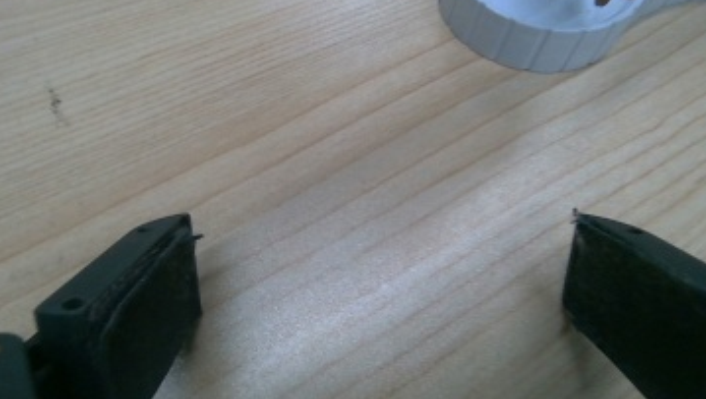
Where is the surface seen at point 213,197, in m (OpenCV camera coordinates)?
(-0.036, 0.000, 0.109)

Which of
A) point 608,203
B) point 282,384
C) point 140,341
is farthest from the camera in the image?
point 608,203

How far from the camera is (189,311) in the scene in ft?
0.280

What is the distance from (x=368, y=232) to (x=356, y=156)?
0.073ft

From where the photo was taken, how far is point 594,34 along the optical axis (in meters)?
0.123

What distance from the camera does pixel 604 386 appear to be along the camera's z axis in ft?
0.304

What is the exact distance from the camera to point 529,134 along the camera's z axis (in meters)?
0.121

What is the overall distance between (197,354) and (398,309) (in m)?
0.046

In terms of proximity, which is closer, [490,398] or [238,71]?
[490,398]

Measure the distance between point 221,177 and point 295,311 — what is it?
0.041m

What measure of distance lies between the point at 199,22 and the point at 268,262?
8.4cm

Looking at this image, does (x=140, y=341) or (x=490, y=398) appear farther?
(x=490, y=398)

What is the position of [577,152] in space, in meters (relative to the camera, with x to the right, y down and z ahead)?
(0.061, -0.013, 0.119)

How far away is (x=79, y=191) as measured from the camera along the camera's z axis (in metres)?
0.108

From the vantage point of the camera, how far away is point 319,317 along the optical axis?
0.097 meters

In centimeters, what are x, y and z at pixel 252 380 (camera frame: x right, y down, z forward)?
(-2.2, 3.9, 9.0)

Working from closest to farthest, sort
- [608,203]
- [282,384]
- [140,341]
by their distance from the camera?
1. [140,341]
2. [282,384]
3. [608,203]

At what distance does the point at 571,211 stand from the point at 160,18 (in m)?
0.135

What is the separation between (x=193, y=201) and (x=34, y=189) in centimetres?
4.2

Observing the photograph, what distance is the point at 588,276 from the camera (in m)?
0.082

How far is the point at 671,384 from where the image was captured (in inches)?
2.63

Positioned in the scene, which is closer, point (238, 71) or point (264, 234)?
point (264, 234)

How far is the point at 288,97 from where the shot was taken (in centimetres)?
12.4
